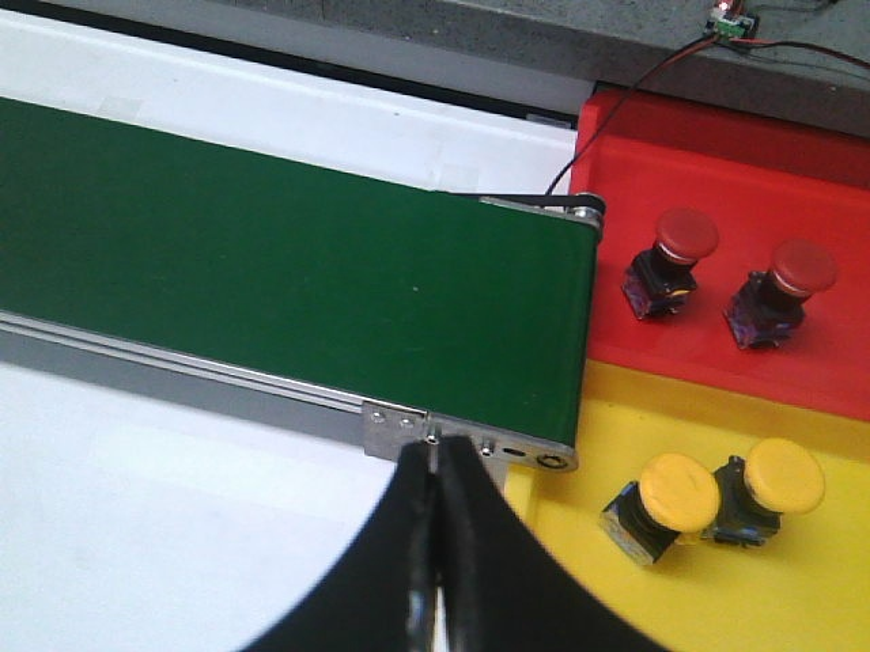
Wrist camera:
the yellow tray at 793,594 horizontal side vs hand: right
the yellow button at 677,489 horizontal side vs hand: right
the red button at 687,234 horizontal side vs hand: right
the yellow tray forward distance from tips along the gripper's pointing direction (centimetres): 19.5
the yellow button at 677,489 distance to camera (centimetres): 32.0
remaining stroke from fingertips to the red button at 687,234 (centimetres): 30.0
